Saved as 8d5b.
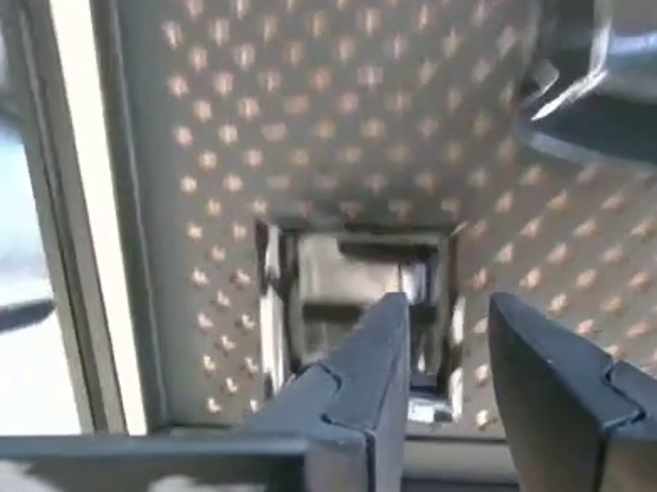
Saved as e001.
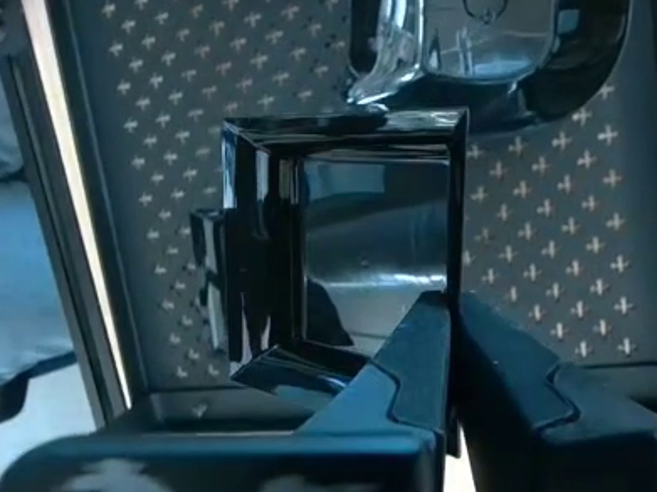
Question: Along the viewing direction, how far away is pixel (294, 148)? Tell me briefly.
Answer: The depth is 12.7 cm.

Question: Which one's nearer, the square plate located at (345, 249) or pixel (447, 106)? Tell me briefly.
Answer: The square plate located at (345, 249) is the nearer one.

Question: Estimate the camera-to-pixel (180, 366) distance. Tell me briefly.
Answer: Close to 26.3 cm.

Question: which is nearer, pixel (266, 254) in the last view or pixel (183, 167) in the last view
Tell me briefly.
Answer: Going with pixel (266, 254) in the last view.

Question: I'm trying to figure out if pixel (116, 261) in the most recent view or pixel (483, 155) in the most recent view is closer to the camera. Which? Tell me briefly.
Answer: The closer one is pixel (483, 155) in the most recent view.

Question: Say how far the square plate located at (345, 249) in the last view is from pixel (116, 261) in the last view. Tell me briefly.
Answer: Approximately 16.3 cm.

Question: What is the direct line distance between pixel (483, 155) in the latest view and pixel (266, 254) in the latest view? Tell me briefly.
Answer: Roughly 10.3 cm.

